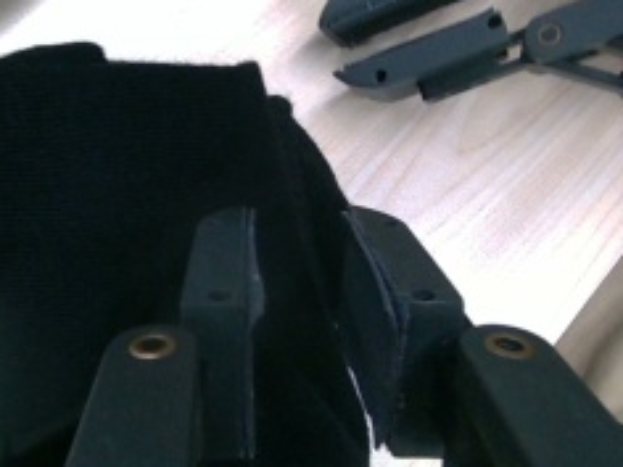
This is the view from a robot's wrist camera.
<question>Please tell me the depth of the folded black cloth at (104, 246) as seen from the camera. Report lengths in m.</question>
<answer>0.089 metres.</answer>
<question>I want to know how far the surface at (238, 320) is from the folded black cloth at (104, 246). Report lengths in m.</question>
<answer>0.030 metres.</answer>
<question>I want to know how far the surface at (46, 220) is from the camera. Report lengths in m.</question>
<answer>0.086 metres.</answer>
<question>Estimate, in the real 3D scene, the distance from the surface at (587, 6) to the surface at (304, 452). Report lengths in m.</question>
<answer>0.112 metres.</answer>
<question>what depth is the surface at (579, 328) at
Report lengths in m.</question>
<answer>0.327 metres.</answer>
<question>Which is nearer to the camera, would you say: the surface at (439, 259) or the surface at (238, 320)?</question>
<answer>The surface at (238, 320).</answer>
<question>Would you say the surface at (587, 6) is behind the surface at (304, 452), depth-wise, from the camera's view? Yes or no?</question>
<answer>Yes.</answer>
